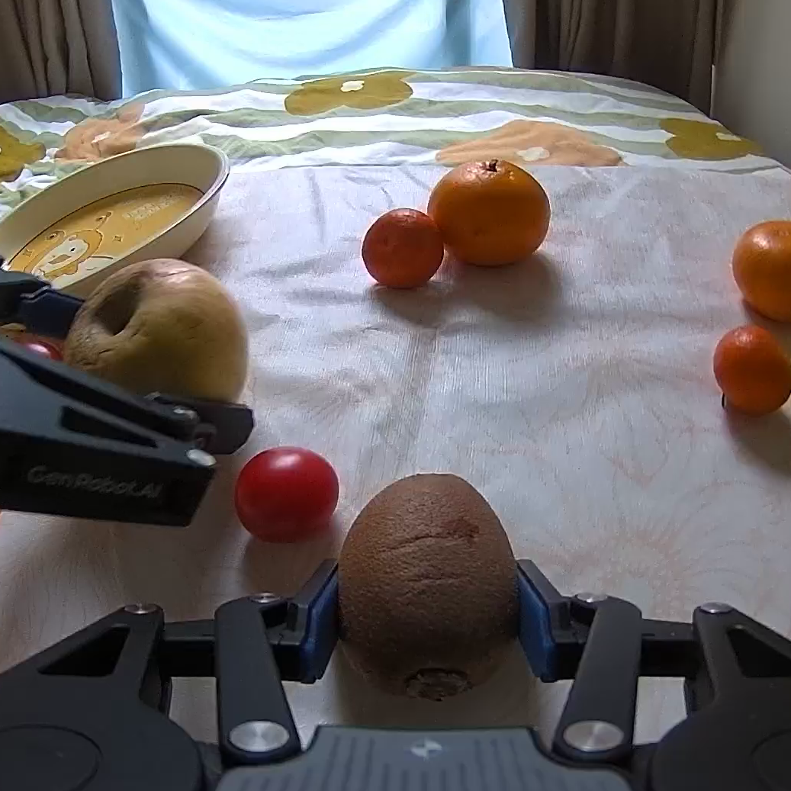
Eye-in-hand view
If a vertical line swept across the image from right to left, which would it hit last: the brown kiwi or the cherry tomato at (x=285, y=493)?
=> The cherry tomato.
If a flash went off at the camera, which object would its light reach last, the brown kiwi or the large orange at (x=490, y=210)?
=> The large orange.
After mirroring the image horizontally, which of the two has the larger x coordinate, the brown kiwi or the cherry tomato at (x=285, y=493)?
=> The cherry tomato.
